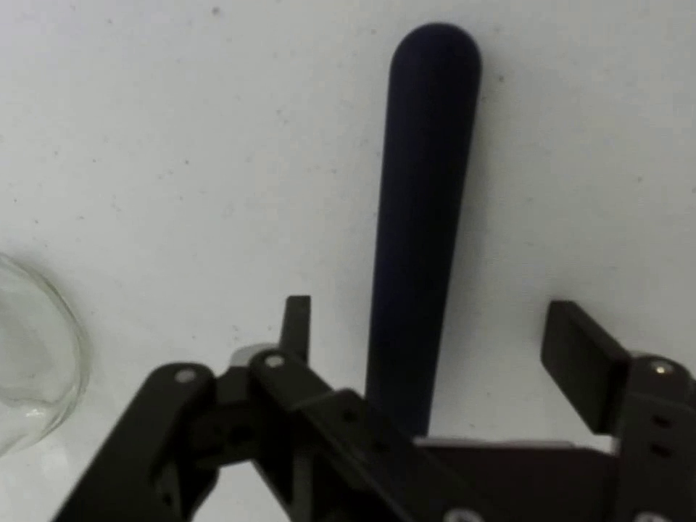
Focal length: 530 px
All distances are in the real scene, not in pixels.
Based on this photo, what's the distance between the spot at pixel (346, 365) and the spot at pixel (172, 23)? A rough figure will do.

132 millimeters

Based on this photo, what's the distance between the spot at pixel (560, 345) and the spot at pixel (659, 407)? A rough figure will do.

58 millimeters

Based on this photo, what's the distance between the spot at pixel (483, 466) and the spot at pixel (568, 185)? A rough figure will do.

97 millimeters

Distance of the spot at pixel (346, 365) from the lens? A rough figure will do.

197 millimeters

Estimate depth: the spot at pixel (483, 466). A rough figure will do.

91 millimeters

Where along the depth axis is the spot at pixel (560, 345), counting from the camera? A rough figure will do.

157 millimeters

